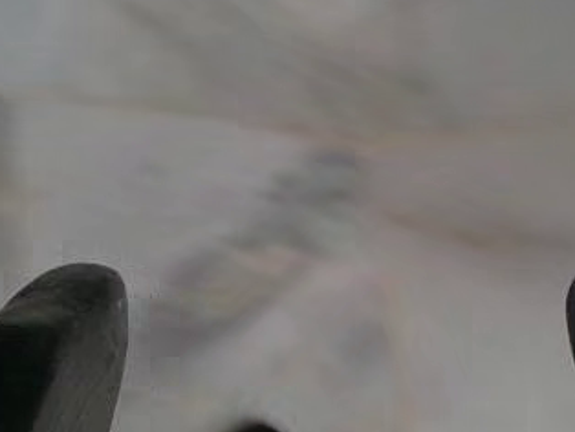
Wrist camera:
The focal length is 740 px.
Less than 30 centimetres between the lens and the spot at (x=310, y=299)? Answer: nope
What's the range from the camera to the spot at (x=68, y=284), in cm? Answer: 8.5 centimetres
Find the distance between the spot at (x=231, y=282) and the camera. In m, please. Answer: 0.629 metres
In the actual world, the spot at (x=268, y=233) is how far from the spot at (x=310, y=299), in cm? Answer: 6.7 centimetres
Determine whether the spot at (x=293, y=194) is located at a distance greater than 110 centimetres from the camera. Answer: nope
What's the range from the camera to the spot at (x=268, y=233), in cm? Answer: 63.8 centimetres
